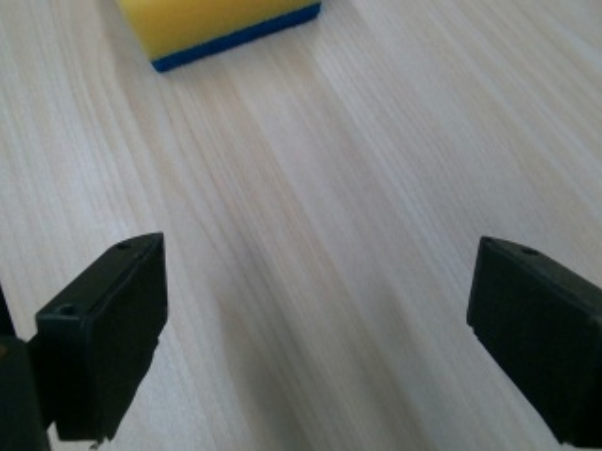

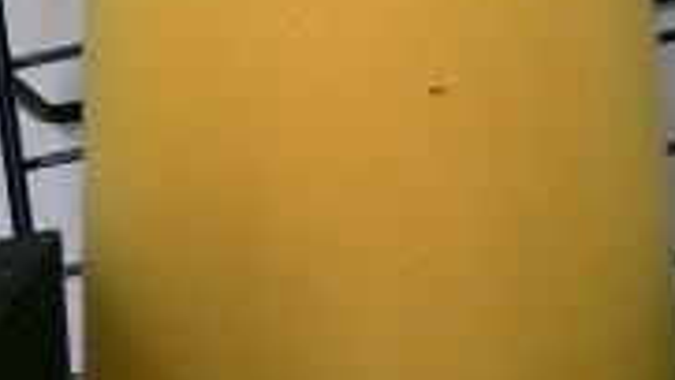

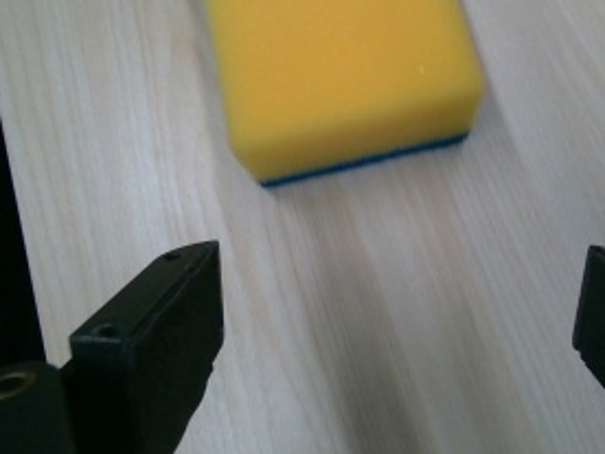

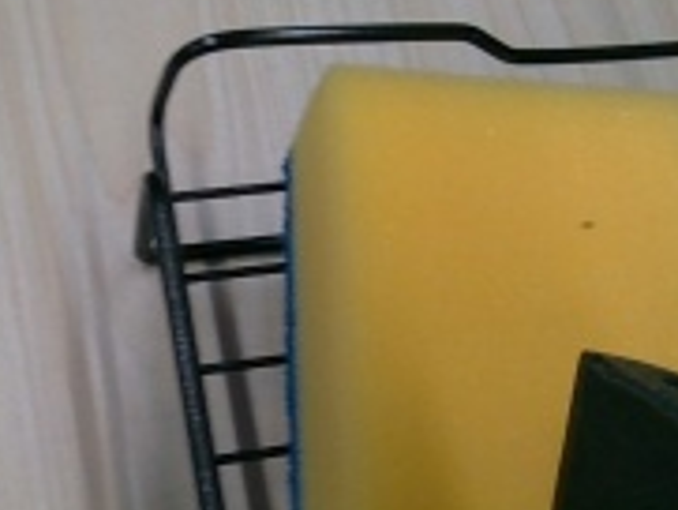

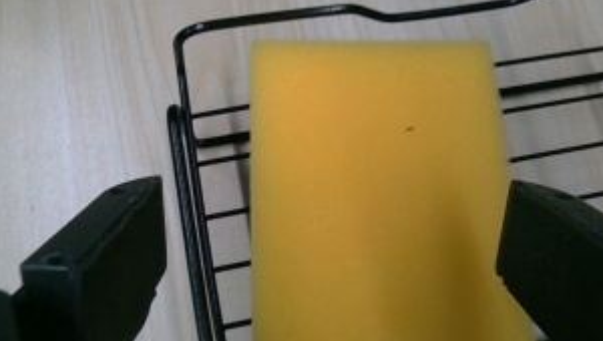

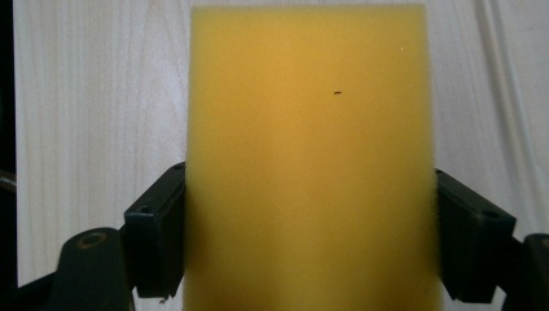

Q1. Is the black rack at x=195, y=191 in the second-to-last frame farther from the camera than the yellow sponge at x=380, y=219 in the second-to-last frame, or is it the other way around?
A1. Given the black rack at x=195, y=191 in the second-to-last frame and the yellow sponge at x=380, y=219 in the second-to-last frame, the farther one from the lens is the black rack.

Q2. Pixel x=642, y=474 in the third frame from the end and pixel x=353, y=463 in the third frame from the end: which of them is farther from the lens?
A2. Comparing pixel x=353, y=463 in the third frame from the end and pixel x=642, y=474 in the third frame from the end, the more distant object is pixel x=353, y=463 in the third frame from the end.

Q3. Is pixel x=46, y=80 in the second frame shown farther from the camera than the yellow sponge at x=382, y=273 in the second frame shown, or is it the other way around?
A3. In terms of distance to the camera, between pixel x=46, y=80 in the second frame shown and the yellow sponge at x=382, y=273 in the second frame shown the larger belongs to pixel x=46, y=80 in the second frame shown.

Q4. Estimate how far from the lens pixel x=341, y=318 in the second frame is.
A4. Pixel x=341, y=318 in the second frame lies at roughly 9.4 cm from the camera.

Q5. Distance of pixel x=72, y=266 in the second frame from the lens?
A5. Pixel x=72, y=266 in the second frame sits 15.6 cm from the camera.

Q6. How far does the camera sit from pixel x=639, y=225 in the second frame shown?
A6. The photo places pixel x=639, y=225 in the second frame shown at a depth of 9.6 cm.

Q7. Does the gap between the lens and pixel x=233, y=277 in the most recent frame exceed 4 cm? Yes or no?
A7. yes

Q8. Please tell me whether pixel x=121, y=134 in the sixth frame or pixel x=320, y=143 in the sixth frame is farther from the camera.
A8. Seen from the camera, of pixel x=121, y=134 in the sixth frame and pixel x=320, y=143 in the sixth frame the further one is pixel x=121, y=134 in the sixth frame.

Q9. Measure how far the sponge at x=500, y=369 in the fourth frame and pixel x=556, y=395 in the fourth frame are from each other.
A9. Measured in 3D, the distance from the sponge at x=500, y=369 in the fourth frame to pixel x=556, y=395 in the fourth frame is 1.0 cm.

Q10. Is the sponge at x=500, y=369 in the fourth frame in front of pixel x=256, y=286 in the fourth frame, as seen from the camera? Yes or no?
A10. yes

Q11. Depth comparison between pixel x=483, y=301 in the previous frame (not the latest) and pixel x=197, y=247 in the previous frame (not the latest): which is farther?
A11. From the camera's viewpoint, the farther of pixel x=483, y=301 in the previous frame (not the latest) and pixel x=197, y=247 in the previous frame (not the latest) is pixel x=197, y=247 in the previous frame (not the latest).

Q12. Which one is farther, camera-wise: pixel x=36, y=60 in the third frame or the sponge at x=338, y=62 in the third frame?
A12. Given pixel x=36, y=60 in the third frame and the sponge at x=338, y=62 in the third frame, the farther one from the lens is pixel x=36, y=60 in the third frame.

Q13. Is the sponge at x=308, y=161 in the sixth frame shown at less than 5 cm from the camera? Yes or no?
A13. no

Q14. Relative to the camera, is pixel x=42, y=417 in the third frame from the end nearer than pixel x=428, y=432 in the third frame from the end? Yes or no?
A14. no

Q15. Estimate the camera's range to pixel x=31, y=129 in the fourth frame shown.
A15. The camera sees pixel x=31, y=129 in the fourth frame shown at a depth of 19.3 cm.

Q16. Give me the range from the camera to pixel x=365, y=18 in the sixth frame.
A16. The estimated depth of pixel x=365, y=18 in the sixth frame from the camera is 7.5 cm.

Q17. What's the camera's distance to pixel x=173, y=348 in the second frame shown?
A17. The distance between the lens and pixel x=173, y=348 in the second frame shown is 9.2 cm.

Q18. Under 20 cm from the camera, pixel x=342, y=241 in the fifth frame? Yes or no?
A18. yes

